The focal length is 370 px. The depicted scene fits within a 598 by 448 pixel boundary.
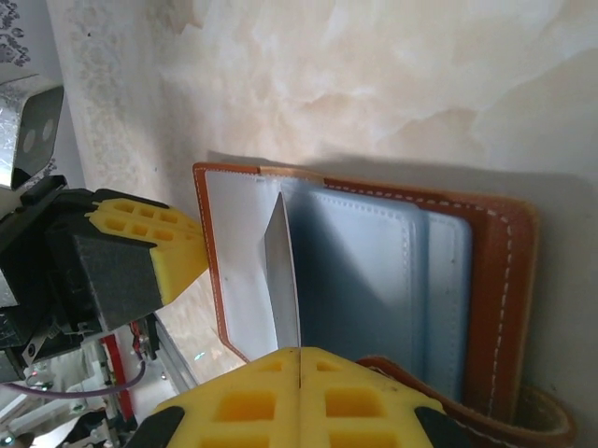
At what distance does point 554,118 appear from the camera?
65 millimetres

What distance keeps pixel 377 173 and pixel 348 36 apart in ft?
0.122

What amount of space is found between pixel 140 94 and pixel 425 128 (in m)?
0.236

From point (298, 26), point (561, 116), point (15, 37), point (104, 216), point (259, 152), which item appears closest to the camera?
point (561, 116)

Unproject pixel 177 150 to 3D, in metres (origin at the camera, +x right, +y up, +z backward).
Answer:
(-0.075, 0.048, -0.226)

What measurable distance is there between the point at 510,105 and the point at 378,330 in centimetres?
6.7

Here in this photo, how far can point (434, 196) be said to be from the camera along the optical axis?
0.086 meters

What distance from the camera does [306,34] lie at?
11.1 cm

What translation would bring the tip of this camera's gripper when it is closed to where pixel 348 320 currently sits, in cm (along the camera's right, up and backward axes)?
(1.5, 0.6, -2.4)

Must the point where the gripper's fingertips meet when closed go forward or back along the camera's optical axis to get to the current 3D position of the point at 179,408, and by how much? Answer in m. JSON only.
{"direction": "back", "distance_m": 0.030}

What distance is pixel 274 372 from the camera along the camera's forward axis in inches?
3.02

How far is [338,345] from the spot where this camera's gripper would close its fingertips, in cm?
3.4

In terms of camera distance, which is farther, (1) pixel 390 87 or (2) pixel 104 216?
(2) pixel 104 216

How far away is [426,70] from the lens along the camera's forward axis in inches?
3.24

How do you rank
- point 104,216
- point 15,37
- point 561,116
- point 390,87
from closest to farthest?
point 561,116
point 390,87
point 104,216
point 15,37

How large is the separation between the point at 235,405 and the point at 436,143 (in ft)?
0.233

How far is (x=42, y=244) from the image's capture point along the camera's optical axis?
170 mm

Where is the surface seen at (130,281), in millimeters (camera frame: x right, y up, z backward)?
(-82, -26, -178)

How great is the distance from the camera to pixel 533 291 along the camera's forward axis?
7.4 centimetres

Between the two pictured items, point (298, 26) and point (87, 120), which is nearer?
point (298, 26)

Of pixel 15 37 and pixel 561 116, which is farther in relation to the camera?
pixel 15 37

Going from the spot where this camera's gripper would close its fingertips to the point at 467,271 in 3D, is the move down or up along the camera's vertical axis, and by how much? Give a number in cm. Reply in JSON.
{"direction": "up", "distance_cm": 2.6}

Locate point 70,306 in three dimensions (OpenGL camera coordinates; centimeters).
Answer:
(-11.7, -4.0, -18.6)

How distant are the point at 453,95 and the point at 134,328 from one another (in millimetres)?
497

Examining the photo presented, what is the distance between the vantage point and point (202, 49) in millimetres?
168

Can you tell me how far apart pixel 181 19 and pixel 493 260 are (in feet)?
0.585

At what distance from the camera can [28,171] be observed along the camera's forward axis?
0.162 meters
